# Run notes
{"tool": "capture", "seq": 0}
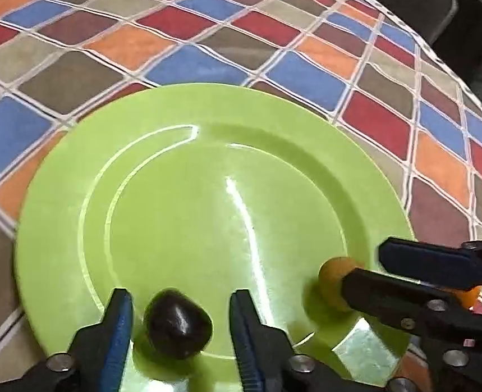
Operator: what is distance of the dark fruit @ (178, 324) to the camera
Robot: 11.9 centimetres
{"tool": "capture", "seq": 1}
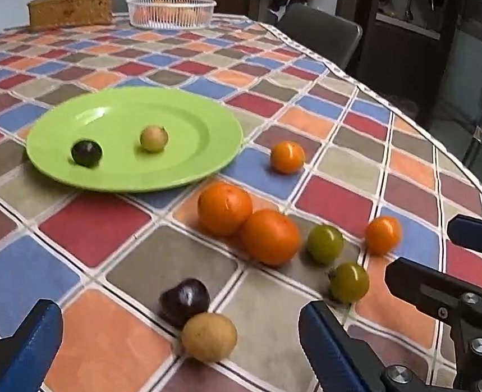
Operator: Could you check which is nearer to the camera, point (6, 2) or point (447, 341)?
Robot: Point (447, 341)
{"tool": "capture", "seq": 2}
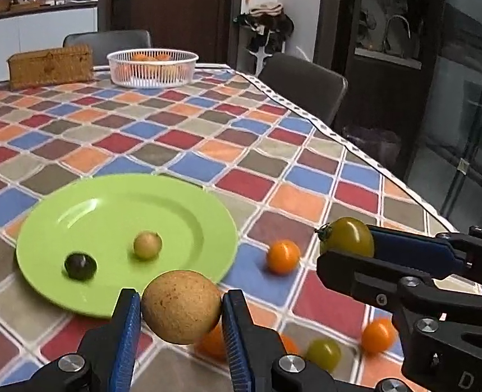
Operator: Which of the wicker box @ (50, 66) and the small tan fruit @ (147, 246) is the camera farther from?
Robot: The wicker box
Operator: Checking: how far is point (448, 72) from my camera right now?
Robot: 121.8 centimetres
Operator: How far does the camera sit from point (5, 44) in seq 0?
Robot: 26.1 centimetres
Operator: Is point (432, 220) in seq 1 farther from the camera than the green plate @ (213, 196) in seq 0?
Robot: Yes
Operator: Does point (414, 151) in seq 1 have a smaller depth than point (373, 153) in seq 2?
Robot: Yes
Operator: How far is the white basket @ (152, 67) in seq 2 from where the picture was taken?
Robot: 81.3 centimetres
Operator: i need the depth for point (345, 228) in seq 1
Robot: 28.7 centimetres
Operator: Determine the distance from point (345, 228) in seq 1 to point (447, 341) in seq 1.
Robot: 12.9 centimetres
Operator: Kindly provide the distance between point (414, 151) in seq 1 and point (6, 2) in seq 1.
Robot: 211.1 centimetres
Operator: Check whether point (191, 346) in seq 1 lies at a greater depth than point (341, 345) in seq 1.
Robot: Yes
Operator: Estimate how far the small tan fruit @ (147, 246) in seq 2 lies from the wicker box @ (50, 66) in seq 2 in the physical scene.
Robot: 80.6 centimetres
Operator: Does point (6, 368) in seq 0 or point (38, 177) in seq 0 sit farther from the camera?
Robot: Point (38, 177) in seq 0
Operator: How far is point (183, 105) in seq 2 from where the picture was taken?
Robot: 75.1 centimetres
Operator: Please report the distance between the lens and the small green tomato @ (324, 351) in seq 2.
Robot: 23.3 centimetres
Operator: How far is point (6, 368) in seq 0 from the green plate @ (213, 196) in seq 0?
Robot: 14.3 centimetres
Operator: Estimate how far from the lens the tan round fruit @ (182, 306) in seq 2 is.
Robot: 10.9 centimetres
